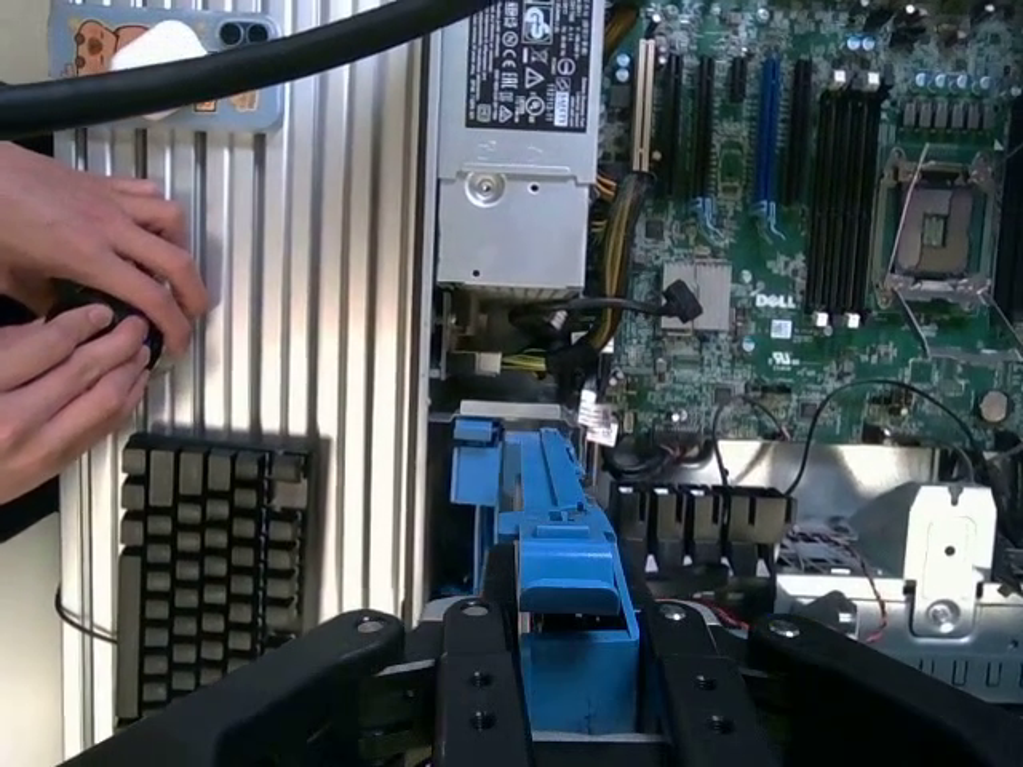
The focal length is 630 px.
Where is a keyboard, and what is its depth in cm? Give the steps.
Location: (208, 558)
Edges: (120, 577), (300, 585)
Apparent span = sqrt((300 - 120)^2 + (585 - 577)^2) = 180 px
Real span: about 12.1 cm
Distance from the camera = focal length * real span / apparent span = 630 * 12.1 / 180 = 42.4 cm
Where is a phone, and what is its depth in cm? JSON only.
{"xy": [91, 45], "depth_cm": 40.8}
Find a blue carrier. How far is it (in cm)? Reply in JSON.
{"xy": [569, 601], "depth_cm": 11.0}
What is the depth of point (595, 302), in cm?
32.9
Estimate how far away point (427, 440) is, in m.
0.269
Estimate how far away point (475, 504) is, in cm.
28.5
